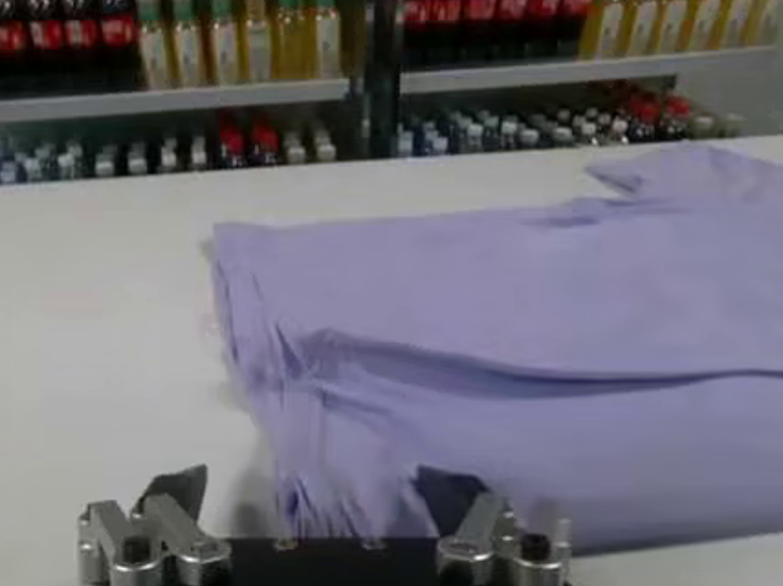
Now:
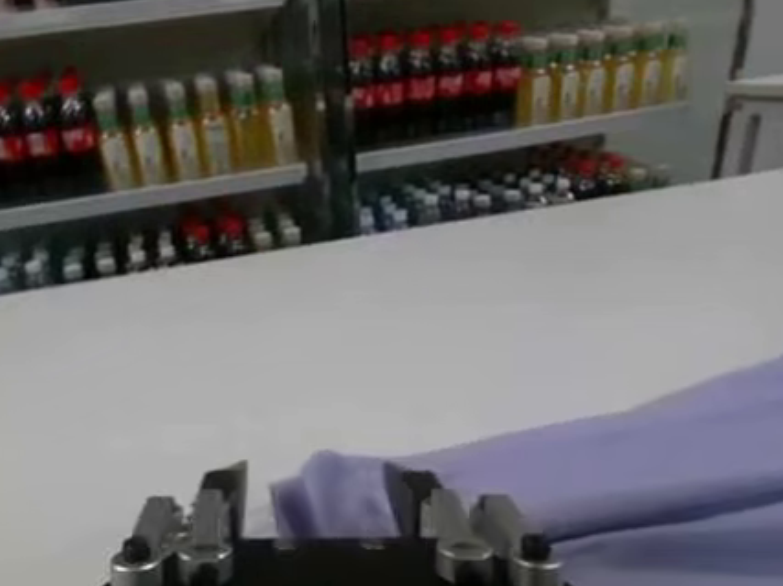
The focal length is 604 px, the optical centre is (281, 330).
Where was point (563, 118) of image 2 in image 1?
[632, 53]
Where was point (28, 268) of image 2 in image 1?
[61, 161]
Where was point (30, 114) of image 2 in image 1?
[70, 0]
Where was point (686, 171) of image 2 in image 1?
[758, 124]
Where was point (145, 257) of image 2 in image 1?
[177, 161]
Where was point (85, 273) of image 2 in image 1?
[116, 171]
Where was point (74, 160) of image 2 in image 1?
[111, 53]
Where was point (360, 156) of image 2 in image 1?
[406, 76]
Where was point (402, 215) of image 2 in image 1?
[443, 143]
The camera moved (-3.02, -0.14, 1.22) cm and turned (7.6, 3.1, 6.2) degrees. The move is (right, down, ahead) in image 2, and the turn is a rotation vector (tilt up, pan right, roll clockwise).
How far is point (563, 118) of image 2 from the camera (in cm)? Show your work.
In image 1: (632, 53)
Lens distortion: small
Corrected for the turn = (632, 53) rotated by (-7.6, -3.1, -6.2) degrees = (548, 120)
Disparity in x = 548 - 563 = -15 px
Pixels from centre = 548 - 281 = 267 px
Depth = (focal length * move right - pixels from centre * move ahead) / disparity = (604 * (-3.02) - 267 * 1.22) / (-15) = (-1824.08 - 325.74) / (-15) = -2149.82 / (-15) = 143.3 cm
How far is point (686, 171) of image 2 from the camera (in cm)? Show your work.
In image 1: (758, 124)
Lens distortion: small
Corrected for the turn = (758, 124) rotated by (-7.6, -3.1, -6.2) degrees = (671, 172)
Disparity in x = 671 - 686 = -15 px
Pixels from centre = 671 - 281 = 390 px
Depth = (focal length * move right - pixels from centre * move ahead) / disparity = (604 * (-3.02) - 390 * 1.22) / (-15) = (-1824.08 - 475.8) / (-15) = -2299.88 / (-15) = 153.3 cm
